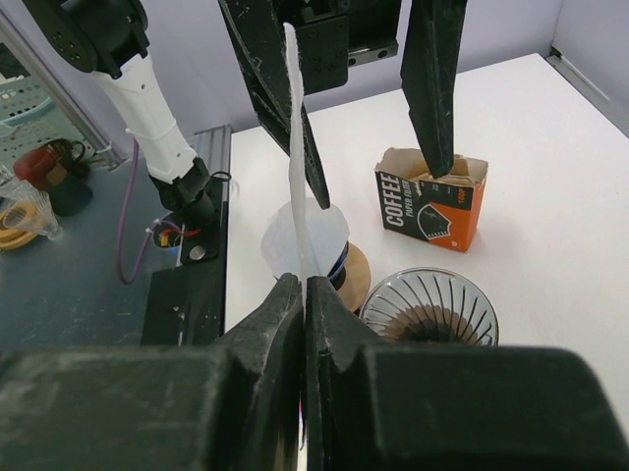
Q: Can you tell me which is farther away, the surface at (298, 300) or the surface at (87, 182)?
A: The surface at (87, 182) is further.
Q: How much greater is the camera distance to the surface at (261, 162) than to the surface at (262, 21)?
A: 64.2 centimetres, approximately.
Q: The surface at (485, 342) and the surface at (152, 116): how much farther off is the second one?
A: Depth difference is 21.4 centimetres.
